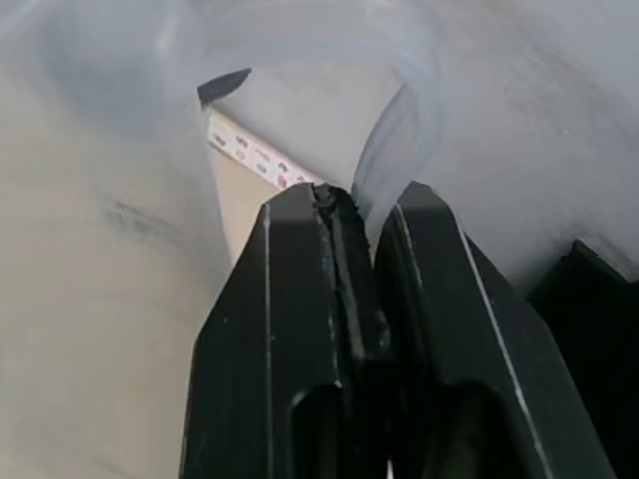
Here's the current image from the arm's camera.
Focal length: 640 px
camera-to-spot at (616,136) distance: 79.5cm
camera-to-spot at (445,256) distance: 7.0cm
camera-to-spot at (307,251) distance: 6.9cm
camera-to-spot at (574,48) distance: 70.1cm
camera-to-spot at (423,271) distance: 6.8cm
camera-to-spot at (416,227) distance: 7.3cm
